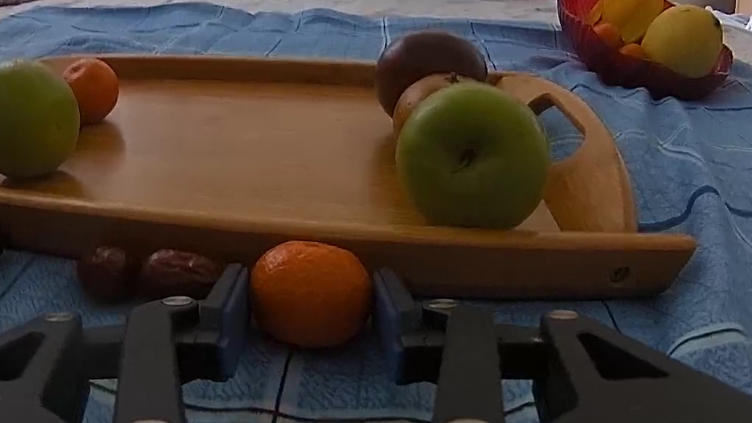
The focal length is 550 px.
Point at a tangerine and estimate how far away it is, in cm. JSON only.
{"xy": [310, 291], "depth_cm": 13.7}
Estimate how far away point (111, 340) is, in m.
0.09
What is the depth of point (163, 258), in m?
0.17
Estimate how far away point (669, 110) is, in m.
0.37
